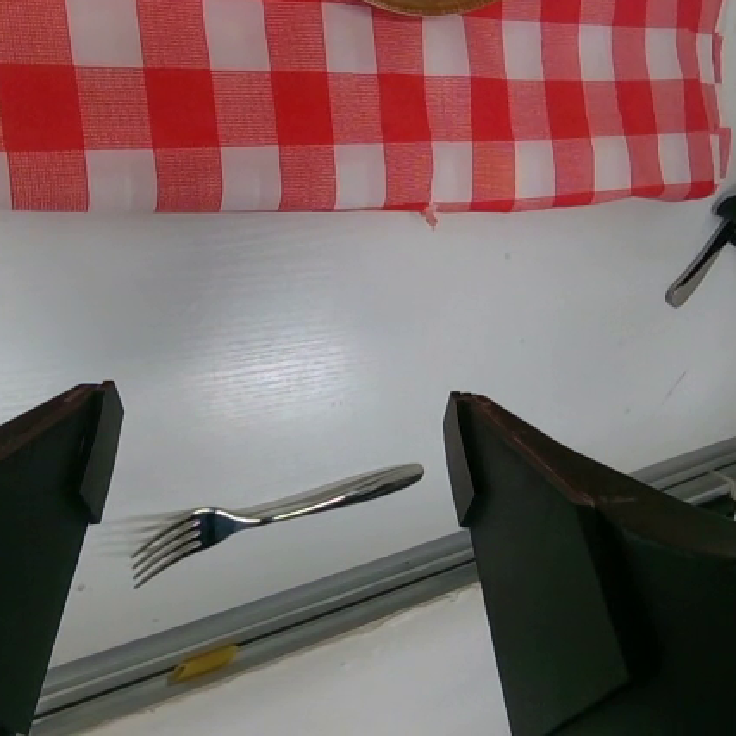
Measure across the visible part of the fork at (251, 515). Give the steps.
Actual size: about 14.8 cm
Edge pixels: (131, 560), (368, 472)
Size in the image = sqrt((368 - 131)^2 + (560 - 472)^2) = 253 px
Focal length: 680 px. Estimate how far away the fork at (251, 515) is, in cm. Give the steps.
Depth = focal length * actual size / size in the image = 680 * 14.8 / 253 = 39.8 cm
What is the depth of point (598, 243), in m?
0.453
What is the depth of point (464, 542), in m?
0.483
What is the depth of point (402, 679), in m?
0.484
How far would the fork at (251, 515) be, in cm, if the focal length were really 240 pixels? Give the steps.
Depth = focal length * actual size / size in the image = 240 * 14.8 / 253 = 14.0 cm
